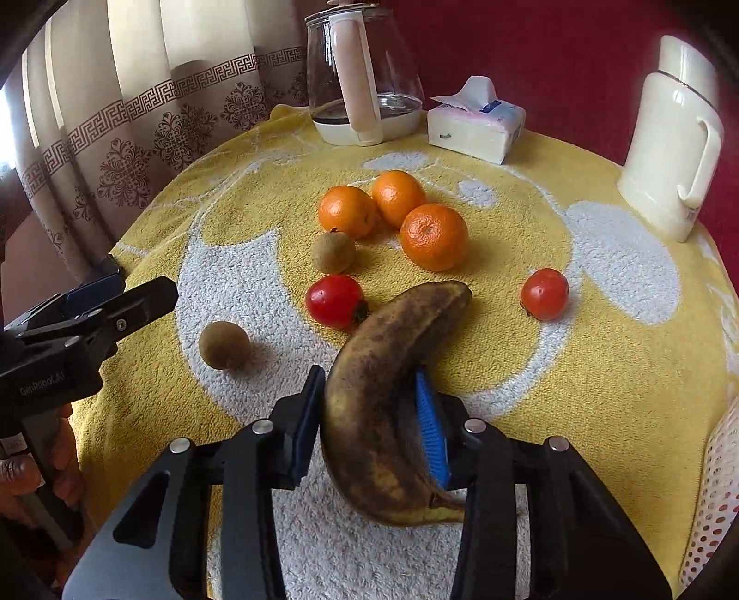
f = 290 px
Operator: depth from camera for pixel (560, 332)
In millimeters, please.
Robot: 133 mm
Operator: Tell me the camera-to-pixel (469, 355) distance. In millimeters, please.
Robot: 134 mm
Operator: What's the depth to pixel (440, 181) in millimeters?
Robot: 227 mm
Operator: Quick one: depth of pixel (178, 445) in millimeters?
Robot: 64 mm
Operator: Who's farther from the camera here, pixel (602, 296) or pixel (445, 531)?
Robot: pixel (602, 296)
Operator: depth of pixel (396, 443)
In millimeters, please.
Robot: 95 mm
